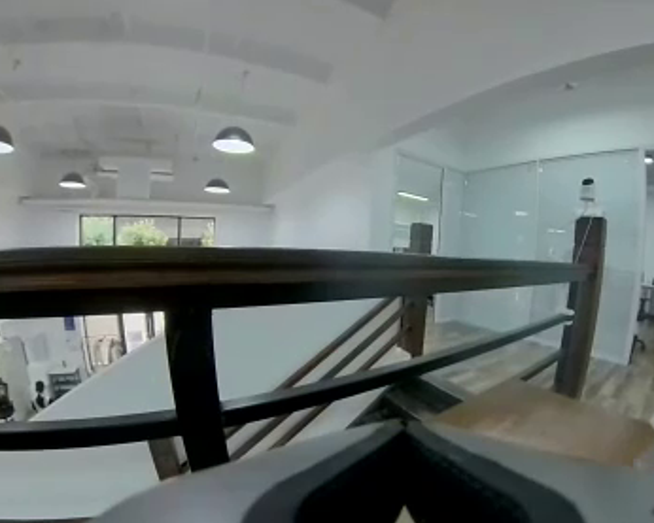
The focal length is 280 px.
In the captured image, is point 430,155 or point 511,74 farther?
point 430,155

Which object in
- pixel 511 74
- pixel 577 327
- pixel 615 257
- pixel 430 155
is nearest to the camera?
pixel 577 327

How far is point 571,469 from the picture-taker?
0.144 feet

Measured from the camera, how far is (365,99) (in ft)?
9.98

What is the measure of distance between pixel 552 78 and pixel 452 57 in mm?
875

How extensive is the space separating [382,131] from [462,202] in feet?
6.75

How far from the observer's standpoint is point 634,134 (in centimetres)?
179.6

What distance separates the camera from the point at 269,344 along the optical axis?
196.0cm

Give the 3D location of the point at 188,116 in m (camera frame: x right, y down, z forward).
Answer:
(-2.416, -2.444, 4.585)

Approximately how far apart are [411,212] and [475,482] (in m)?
3.99

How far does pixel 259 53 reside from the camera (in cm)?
339.2

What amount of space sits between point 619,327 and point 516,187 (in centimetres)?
218.6

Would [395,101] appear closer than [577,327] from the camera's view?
No

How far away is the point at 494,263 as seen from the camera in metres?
0.60

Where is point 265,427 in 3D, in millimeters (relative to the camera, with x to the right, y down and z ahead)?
(-453, 1104, 1777)

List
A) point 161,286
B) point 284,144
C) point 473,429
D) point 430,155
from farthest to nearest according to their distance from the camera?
point 284,144 > point 430,155 > point 473,429 > point 161,286

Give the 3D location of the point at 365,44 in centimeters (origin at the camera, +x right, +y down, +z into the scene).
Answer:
(35.1, -267.9, 307.5)

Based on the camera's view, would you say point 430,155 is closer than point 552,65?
No

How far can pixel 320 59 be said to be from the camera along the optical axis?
3.51 meters

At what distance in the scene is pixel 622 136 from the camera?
1.91 m

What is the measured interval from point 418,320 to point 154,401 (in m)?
2.13

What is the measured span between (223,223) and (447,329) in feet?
16.21

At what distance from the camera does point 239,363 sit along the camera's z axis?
6.079 feet
